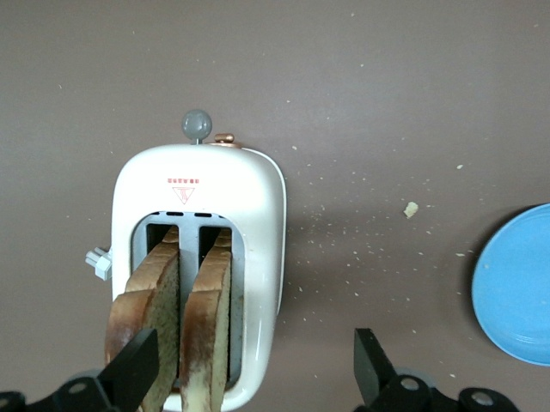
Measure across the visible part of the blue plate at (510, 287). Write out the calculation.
True size ≈ 16.0 cm
Edges: (511, 221), (511, 354)
Size in pixels = 354 − 221 = 133 px
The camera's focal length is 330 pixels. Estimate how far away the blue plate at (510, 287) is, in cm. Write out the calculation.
Distance = focal length × true size ÷ size in pixels = 330 × 16.0 ÷ 133 = 39.7 cm
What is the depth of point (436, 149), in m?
0.389
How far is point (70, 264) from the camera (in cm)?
42.8
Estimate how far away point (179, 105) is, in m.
0.395
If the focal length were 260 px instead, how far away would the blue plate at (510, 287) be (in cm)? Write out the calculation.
Distance = focal length × true size ÷ size in pixels = 260 × 16.0 ÷ 133 = 31.3 cm
